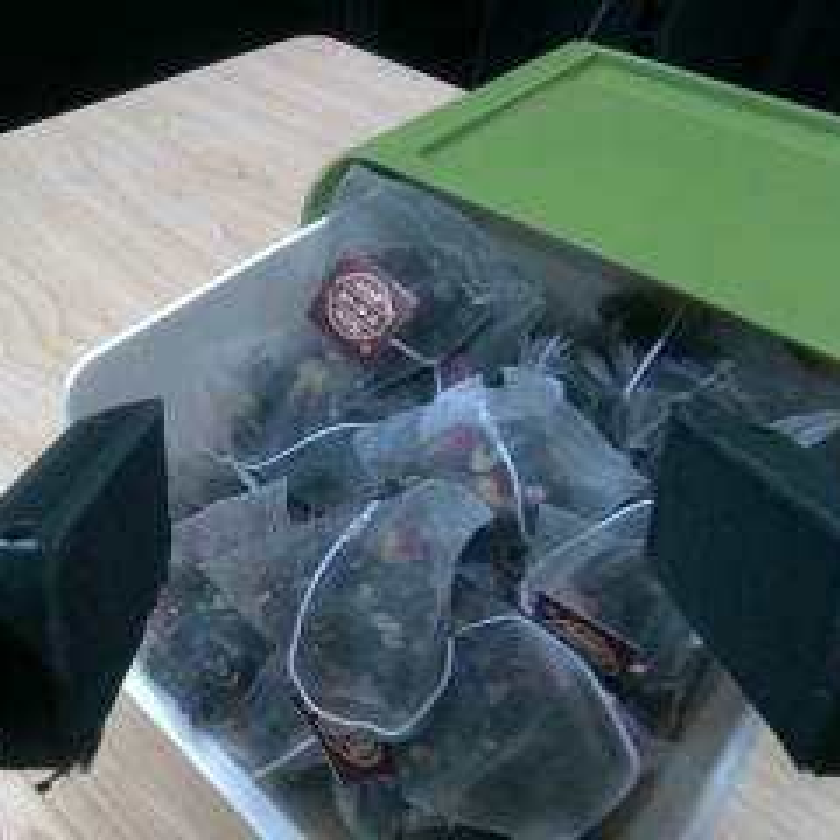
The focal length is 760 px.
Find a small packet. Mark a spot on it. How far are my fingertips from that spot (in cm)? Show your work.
Where the fingertips would meet: pixel (395, 463), depth ≈ 11.2 cm
Small packet: pixel (519, 761), depth ≈ 13.7 cm
Forward = object depth - fingertip depth = 13.7 - 11.2 = 2.5 cm
Right of the fingertips ≈ 2.5 cm
Down from the fingertips ≈ 5.5 cm
Straight-line distance = sqrt(forward^2 + right^2 + down^2) = sqrt(2.5^2 + 2.5^2 + 5.5^2) = 6.5 cm
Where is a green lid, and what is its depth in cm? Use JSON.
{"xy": [834, 229], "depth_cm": 18.4}
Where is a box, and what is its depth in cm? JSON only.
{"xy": [642, 176], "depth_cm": 20.0}
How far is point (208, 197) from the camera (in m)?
0.43
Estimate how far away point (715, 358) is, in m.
0.17
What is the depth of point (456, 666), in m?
0.14
